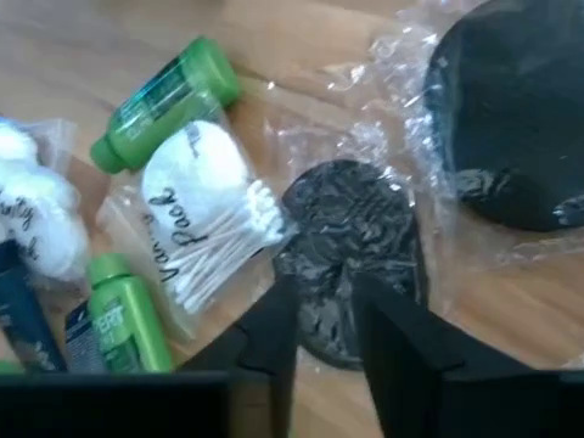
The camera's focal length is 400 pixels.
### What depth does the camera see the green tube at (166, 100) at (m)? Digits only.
0.206

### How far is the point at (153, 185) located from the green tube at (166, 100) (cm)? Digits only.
4.5

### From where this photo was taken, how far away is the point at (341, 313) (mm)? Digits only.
183

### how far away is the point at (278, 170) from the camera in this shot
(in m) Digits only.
0.202

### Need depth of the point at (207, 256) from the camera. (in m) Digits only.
0.198

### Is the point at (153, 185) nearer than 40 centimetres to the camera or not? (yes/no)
yes

